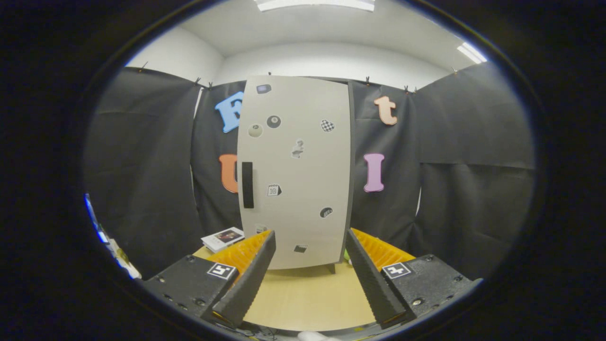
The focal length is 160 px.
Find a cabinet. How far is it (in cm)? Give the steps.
Position in the image: (295, 170)
Opposite edges: (236, 171), (354, 174)
Size in the image = √((354 - 236)² + (174 - 171)²) = 118 px
True size ≈ 33.3 cm
Depth = focal length · true size / size in the image = 160 · 33.3 / 118 = 45.2 cm
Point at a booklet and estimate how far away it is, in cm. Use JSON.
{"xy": [223, 238], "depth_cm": 72.0}
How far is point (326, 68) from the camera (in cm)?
98.0
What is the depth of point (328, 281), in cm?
55.3
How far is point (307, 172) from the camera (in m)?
0.422
